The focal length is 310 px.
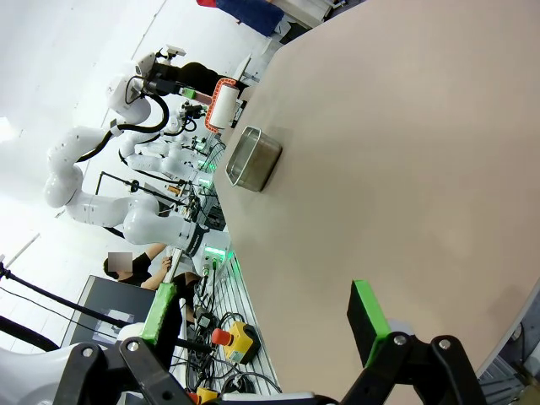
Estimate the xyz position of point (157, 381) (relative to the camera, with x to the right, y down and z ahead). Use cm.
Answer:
(-3.3, 5.0, 7.5)

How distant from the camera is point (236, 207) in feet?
2.436

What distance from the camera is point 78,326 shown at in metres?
1.007

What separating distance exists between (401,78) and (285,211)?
26.2 cm

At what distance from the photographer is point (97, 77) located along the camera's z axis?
4.246 m

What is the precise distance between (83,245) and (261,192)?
15.841 ft

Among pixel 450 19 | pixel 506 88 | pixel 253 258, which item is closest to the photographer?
pixel 506 88

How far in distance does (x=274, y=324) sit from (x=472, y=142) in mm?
309

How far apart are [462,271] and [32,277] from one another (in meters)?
4.737

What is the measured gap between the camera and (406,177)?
0.272 meters

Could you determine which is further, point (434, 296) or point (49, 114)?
point (49, 114)

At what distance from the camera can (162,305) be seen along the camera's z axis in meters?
0.115

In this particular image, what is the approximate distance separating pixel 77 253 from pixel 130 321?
12.710 feet

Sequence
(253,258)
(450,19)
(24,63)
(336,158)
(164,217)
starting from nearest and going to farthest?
(450,19), (336,158), (253,258), (164,217), (24,63)

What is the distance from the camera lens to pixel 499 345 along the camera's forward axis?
13.5 centimetres

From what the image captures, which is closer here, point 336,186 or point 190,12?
point 336,186

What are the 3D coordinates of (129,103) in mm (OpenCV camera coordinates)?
(-407, -303, 782)

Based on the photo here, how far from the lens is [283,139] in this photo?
2.038ft

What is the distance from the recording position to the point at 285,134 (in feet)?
2.056

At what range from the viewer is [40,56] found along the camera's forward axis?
12.184 feet

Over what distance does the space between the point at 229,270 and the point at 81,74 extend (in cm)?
498.6

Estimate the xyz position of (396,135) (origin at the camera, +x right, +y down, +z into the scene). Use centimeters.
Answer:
(13.6, -7.9, 30.4)

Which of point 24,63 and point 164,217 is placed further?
point 24,63
